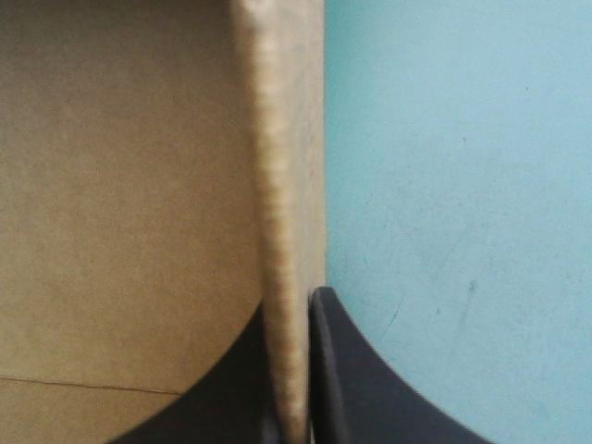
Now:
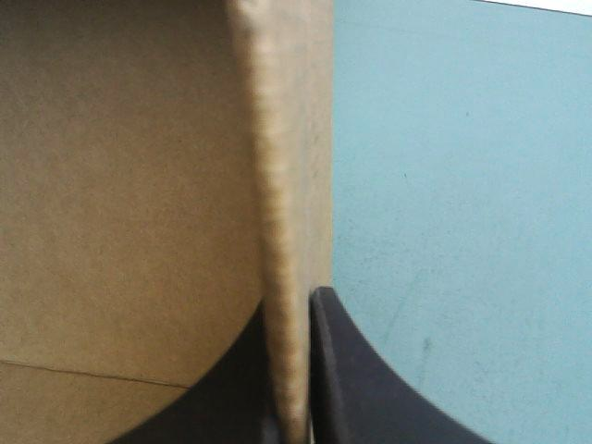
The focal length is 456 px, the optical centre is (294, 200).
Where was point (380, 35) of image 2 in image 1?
[450, 10]
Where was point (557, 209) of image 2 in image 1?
out of view
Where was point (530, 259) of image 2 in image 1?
[577, 220]
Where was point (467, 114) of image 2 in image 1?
[528, 86]
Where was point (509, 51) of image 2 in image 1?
[574, 30]
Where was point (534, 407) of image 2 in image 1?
[568, 348]
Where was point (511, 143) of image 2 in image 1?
[568, 115]
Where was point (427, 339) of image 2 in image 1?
[473, 282]
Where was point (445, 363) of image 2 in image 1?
[488, 304]
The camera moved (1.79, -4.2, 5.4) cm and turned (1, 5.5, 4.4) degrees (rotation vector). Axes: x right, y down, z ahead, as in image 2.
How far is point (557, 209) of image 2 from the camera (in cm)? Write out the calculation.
Same point in image 1: out of view, so can't triangulate
Depth by eye ~ 40.0 cm
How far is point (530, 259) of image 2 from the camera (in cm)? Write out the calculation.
Same point in image 1: (577, 220)
Lens distortion: small
Without the rotation = (577, 220) rotated by (-1, -5.5, -4.4) degrees = (521, 208)
Disparity in y = 208 - 259 = -51 px
Pixels from centre = 208 - 200 = 8 px
Depth = (focal length * move down - pixels from centre * move ahead) / disparity = (456 * (-4.2) - 8 * 5.4) / (-51) = (-1915.2 - 43.2) / (-51) = -1958.4 / (-51) = 38.4 cm
